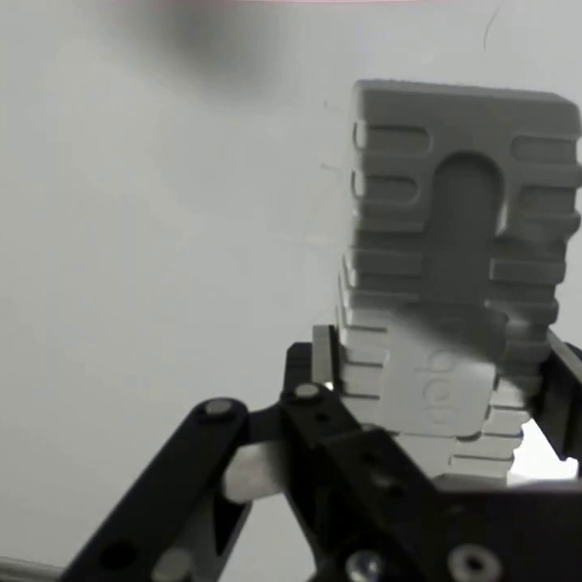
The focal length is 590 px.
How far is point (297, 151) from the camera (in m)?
0.409
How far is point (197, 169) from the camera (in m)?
0.412
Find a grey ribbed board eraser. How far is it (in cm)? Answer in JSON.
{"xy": [465, 164], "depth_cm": 13.6}
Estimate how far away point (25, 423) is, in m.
0.478
